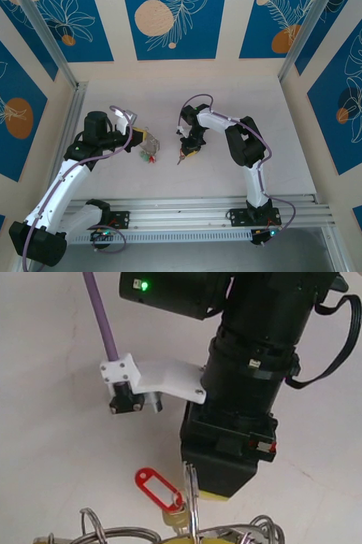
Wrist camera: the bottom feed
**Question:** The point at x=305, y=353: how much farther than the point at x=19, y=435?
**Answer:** 19.0 cm

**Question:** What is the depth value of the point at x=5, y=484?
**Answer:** 33.7 cm

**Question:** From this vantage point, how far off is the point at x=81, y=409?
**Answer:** 39.7 cm

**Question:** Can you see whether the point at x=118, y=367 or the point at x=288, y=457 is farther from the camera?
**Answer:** the point at x=288, y=457

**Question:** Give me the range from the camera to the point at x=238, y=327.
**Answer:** 27.1 cm

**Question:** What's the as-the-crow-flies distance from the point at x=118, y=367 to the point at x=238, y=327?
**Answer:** 9.0 cm

